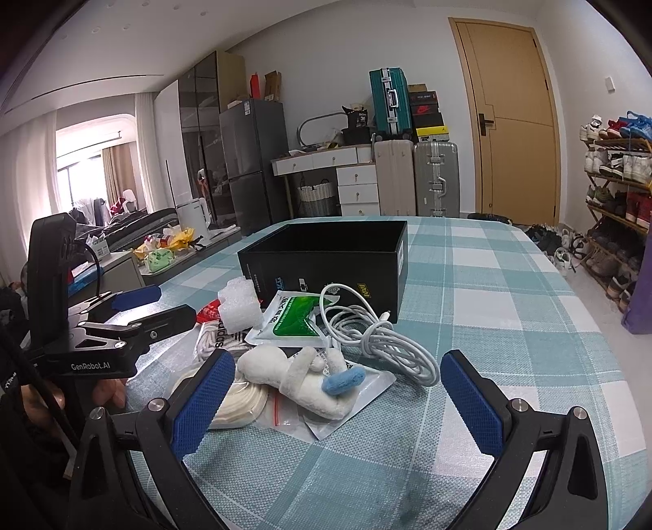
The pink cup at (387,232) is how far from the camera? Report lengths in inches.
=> no pink cup visible
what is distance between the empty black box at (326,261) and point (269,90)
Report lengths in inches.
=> roughly 115.7 inches
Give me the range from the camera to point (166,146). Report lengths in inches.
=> roughly 96.9 inches
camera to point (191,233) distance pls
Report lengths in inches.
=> roughly 37.7 inches
